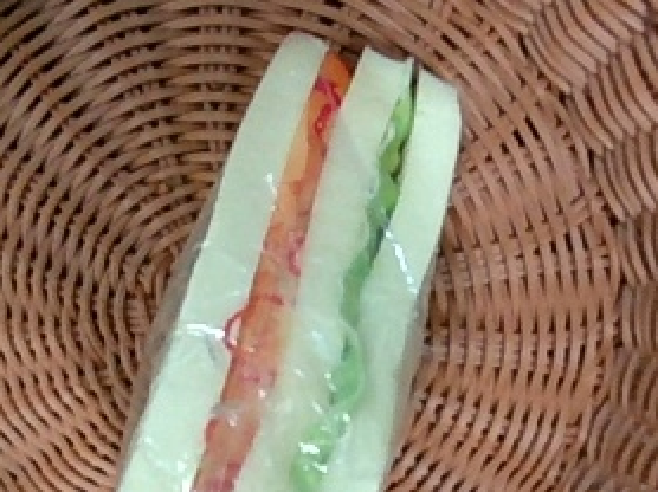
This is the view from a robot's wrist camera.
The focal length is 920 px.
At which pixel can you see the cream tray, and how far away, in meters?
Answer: This image doesn't seem to have a cream tray in it.
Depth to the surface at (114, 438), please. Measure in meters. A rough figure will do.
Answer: Around 0.28 m.
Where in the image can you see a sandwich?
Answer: (275, 455)
